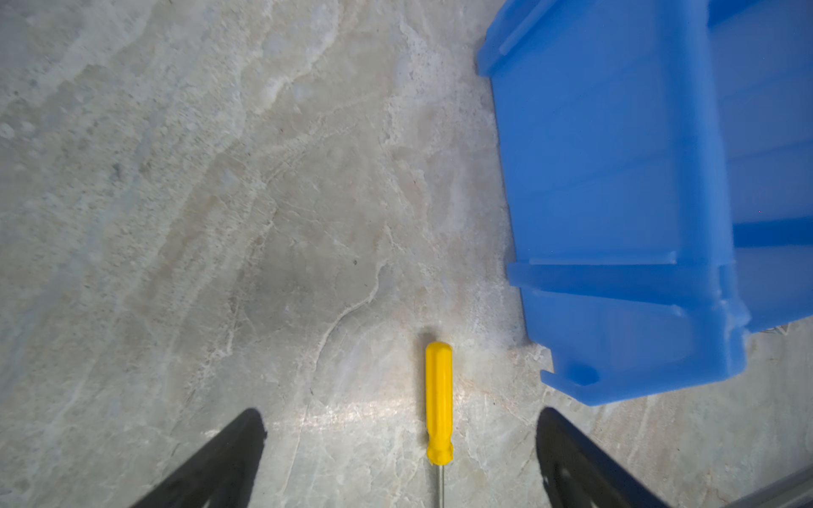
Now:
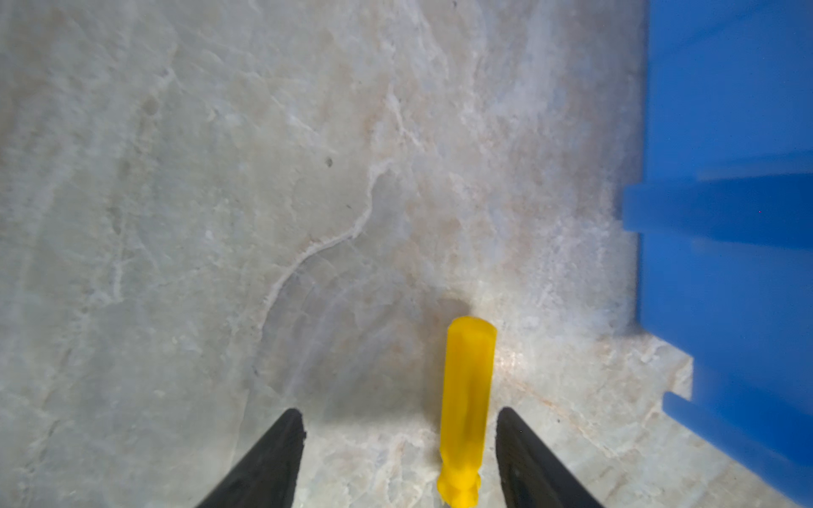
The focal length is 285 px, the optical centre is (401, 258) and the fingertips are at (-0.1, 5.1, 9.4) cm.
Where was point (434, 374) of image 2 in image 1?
[419, 381]
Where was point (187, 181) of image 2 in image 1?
[276, 279]
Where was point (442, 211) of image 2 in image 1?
[416, 283]
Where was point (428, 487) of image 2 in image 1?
[421, 462]
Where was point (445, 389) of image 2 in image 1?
[427, 389]
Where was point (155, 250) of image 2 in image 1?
[254, 320]
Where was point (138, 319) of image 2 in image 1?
[240, 365]
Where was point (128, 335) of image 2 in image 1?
[233, 376]
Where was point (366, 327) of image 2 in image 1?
[378, 355]
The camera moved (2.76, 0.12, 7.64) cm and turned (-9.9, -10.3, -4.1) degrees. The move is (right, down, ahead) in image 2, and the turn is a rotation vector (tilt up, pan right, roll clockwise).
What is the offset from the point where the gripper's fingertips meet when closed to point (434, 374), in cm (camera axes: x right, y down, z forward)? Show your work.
Same point in image 1: (419, 381)
Lens distortion: small, but non-square pixels can throw off triangulation
Estimated depth: about 11.1 cm
Right of the camera: about 1.3 cm
Down from the camera: about 4.2 cm
Offset = (right, down, depth) - fingertips = (1.3, 4.2, 11.1) - (-0.1, 5.1, 9.4) = (1.4, -0.9, 1.7) cm
Would closing now pinch that exact spot? no
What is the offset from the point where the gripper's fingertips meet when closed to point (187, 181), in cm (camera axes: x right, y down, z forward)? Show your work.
Same point in image 1: (276, 279)
Lens distortion: small
Without the rotation = (276, 279) rotated by (9.9, 10.3, 4.1) degrees = (333, 223)
Disparity in x = 333 - 187 = 146 px
Pixels from centre = 333 - 401 = -68 px
Depth = (focal length * move right - pixels from centre * move ahead) / disparity = (285 * 2.76 - (-68) * 7.64) / 146 = (786.6 - (-519.52)) / 146 = 1306.12 / 146 = 8.9 cm
Right of the camera = (x - centre x) * depth / focal length = (187 - 401) * 8.9 / 285 = -6.7 cm
Down from the camera = (y - centre y) * depth / focal length = (181 - 258) * 8.9 / 285 = -2.4 cm
Offset = (right, down, depth) - fingertips = (-6.7, -2.4, 8.9) - (-0.1, 5.1, 9.4) = (-6.6, -7.5, -0.5) cm
Would closing now pinch that exact spot? no
